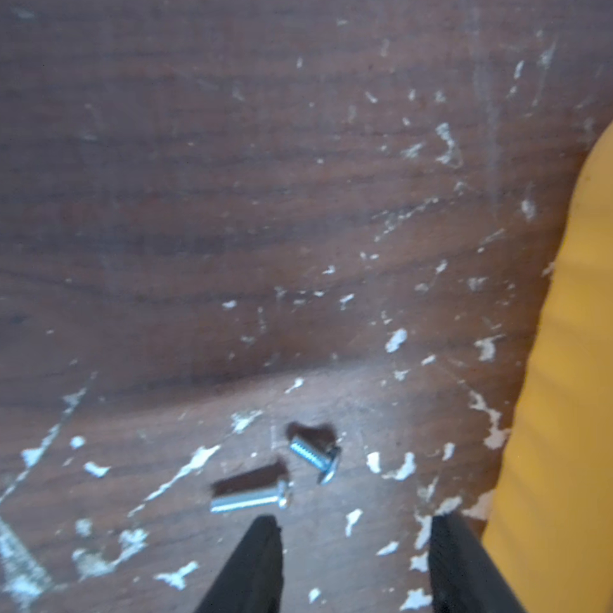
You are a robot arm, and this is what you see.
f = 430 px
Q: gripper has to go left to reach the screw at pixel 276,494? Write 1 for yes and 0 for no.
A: 1
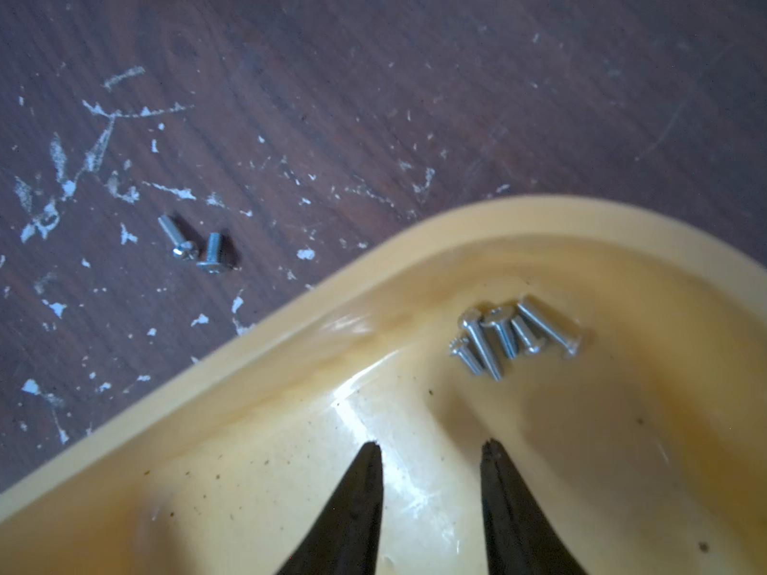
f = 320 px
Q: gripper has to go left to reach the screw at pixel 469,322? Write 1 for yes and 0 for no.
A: 0
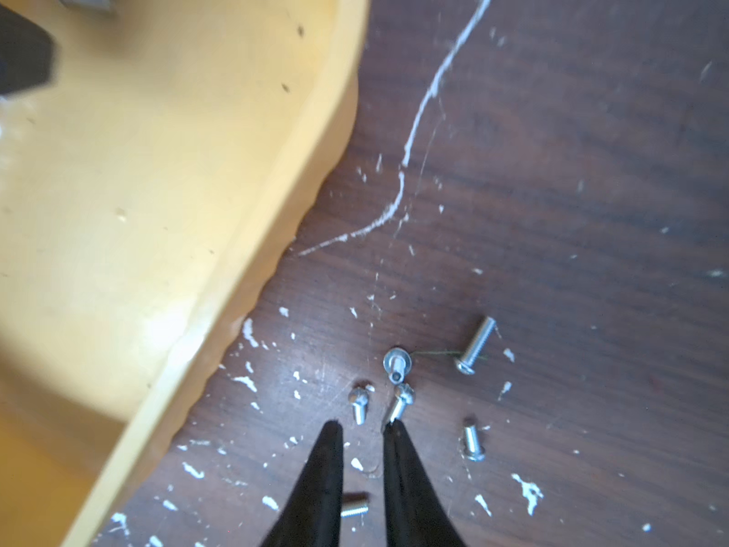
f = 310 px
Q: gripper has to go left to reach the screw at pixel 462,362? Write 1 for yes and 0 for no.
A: 0
